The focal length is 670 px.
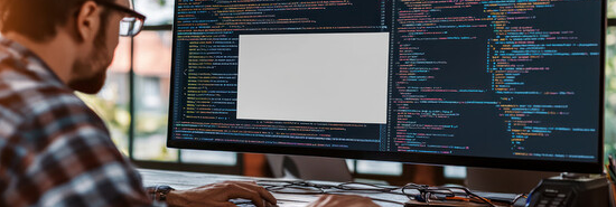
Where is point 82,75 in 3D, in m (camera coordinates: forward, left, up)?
(0.97, 0.33, 0.04)

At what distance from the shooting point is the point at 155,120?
3.94 m

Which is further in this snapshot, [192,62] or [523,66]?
[192,62]

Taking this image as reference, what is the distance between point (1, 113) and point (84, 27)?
0.25 m

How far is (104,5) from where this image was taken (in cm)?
96

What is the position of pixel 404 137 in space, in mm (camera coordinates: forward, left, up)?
(1263, -182, -63)

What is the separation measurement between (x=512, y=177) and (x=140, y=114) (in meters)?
2.42

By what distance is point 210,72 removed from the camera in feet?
4.64

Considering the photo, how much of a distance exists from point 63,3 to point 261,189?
20.3 inches

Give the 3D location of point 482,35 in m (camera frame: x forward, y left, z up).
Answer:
(1.20, -0.31, 0.12)

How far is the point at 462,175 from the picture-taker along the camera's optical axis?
11.2 ft

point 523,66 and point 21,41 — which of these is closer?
point 21,41

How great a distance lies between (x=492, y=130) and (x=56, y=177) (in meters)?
0.77

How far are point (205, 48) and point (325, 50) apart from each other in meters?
0.27

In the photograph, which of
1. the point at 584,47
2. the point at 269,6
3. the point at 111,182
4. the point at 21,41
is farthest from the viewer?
the point at 269,6

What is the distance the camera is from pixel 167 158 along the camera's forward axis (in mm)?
3960

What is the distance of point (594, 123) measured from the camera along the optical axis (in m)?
1.14

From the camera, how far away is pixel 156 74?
12.8 feet

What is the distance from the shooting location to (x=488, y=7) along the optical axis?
1.21 metres

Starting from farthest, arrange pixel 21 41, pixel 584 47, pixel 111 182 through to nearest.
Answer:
1. pixel 584 47
2. pixel 21 41
3. pixel 111 182

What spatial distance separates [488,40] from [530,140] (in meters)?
0.19

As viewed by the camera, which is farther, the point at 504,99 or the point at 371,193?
the point at 371,193

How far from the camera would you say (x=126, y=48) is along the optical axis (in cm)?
396
